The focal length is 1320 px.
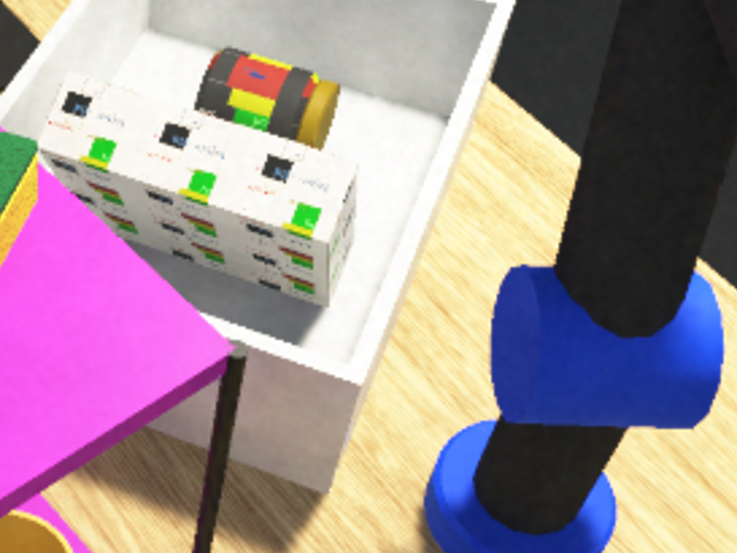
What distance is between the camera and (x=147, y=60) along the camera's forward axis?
1114mm

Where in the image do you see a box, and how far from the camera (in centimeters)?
[203, 187], 81.0 centimeters

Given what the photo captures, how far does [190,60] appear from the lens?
112.2 cm

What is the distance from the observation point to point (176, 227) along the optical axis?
89.3 cm

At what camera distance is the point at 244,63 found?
3.324 ft

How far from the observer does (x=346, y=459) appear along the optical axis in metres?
0.885

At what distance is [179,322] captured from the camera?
545 mm

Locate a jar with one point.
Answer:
(268,98)

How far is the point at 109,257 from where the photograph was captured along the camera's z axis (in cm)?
56.2

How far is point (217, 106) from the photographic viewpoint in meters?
1.005
